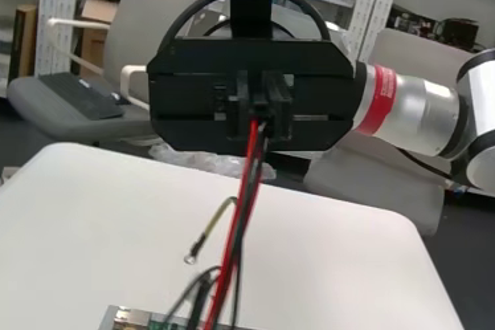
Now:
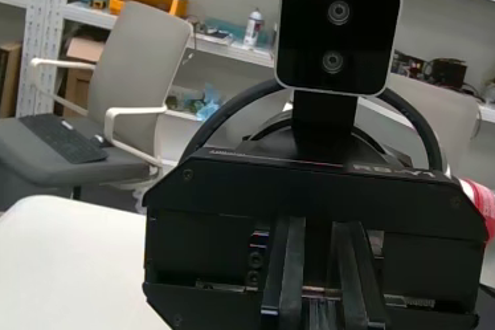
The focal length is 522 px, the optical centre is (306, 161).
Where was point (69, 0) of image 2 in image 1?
out of view
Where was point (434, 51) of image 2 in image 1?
[446, 10]
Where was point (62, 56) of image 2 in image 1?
[77, 16]
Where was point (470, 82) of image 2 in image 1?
[482, 42]
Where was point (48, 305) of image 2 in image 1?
[76, 235]
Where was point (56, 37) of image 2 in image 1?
out of view
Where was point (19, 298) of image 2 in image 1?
[50, 229]
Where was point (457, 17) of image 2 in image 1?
out of view
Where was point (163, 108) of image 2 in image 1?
hidden
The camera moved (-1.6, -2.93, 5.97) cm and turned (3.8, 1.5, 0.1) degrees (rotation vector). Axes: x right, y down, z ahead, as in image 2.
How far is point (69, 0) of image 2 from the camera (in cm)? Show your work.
Match in image 1: out of view, so can't triangulate
Depth by eye ≈ 254.0 cm
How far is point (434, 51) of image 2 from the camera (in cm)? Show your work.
Match in image 1: (446, 10)
Lens distortion: small
With the camera's turn undone = (446, 10) rotated by (-3.8, -1.5, -0.1) degrees = (429, 47)
Disparity in x = 429 - 434 = -5 px, too small to triangulate
Depth by eye ≈ 310.1 cm
